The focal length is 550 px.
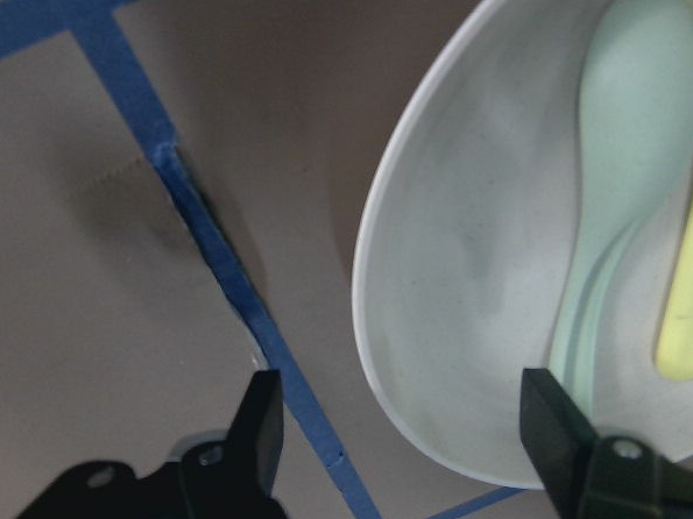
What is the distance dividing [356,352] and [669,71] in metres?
0.12

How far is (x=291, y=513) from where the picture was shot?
223mm

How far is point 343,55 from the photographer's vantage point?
134 mm

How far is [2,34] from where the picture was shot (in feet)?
0.39

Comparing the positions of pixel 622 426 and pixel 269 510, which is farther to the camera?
pixel 622 426

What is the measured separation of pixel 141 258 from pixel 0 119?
0.05 m

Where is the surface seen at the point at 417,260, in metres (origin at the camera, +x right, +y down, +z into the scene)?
(0.022, 0.000, 0.170)

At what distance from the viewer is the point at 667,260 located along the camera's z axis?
18.9 cm

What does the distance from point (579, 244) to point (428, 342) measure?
0.06 m

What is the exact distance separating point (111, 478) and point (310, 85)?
0.10 meters

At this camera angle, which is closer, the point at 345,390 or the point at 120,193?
the point at 120,193

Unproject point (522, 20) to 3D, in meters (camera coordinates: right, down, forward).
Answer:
(0.045, -0.062, 0.138)

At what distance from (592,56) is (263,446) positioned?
126 mm

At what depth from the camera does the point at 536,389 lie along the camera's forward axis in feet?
0.45

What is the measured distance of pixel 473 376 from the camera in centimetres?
19.9

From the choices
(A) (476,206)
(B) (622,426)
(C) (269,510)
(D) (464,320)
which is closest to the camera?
(C) (269,510)

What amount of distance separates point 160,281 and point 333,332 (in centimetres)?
5.6

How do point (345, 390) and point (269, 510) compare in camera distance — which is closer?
point (269, 510)

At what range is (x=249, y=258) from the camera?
0.521 feet

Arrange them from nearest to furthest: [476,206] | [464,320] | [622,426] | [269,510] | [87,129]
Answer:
[269,510] < [87,129] < [476,206] < [464,320] < [622,426]

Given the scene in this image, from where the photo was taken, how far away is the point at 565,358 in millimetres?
190

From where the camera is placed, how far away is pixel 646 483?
9.1 centimetres

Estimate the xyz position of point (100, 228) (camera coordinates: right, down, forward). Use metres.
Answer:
(-0.065, -0.008, 0.146)
